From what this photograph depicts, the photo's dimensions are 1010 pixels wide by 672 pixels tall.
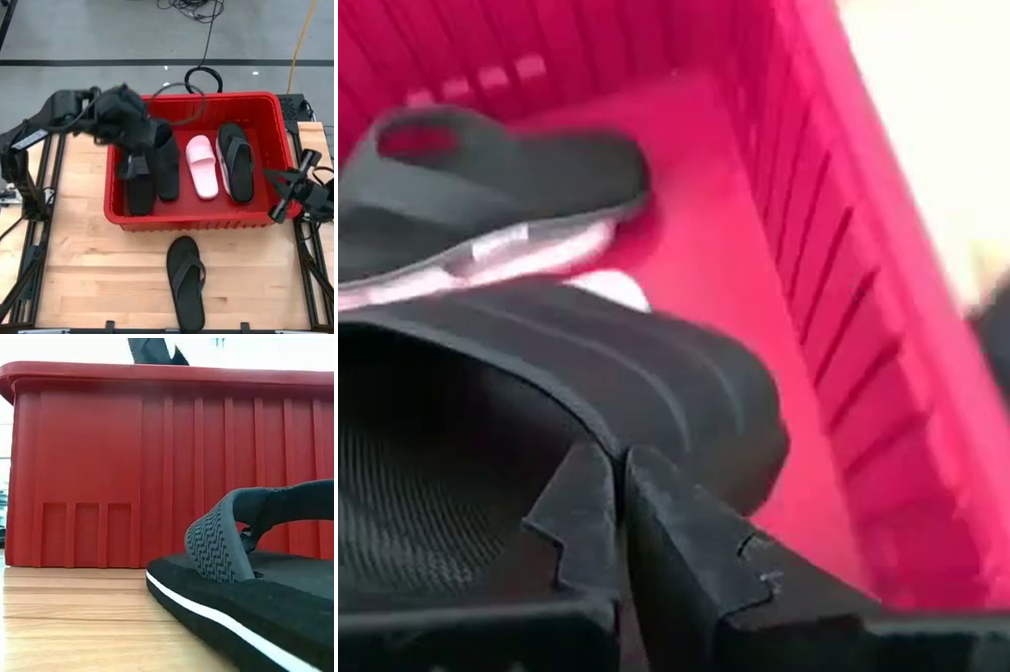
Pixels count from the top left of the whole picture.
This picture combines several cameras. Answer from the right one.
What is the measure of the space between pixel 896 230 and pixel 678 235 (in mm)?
250

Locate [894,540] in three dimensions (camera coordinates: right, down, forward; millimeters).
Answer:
(116, 110, 375)

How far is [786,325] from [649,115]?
0.218m

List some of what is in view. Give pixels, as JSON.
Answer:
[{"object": "strap", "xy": [606, 368]}, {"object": "black wide-strap slide", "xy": [414, 438]}]

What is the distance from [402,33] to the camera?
1.504 ft

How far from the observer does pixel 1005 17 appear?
0.585 metres

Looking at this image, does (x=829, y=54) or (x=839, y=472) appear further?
(x=839, y=472)

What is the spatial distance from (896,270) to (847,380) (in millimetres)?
110

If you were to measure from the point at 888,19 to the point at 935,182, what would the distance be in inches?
6.37

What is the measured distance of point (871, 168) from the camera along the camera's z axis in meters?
0.310

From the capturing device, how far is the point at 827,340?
417mm

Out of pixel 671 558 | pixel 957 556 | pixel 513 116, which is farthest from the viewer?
pixel 513 116

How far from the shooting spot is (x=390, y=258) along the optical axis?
0.443m

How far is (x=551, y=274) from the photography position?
50.7 cm

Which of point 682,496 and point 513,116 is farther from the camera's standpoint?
point 513,116

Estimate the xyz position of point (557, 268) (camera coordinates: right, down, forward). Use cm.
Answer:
(-9.1, -5.2, 50.6)

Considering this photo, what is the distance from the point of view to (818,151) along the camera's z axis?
0.355 metres

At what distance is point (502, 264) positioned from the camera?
0.492m
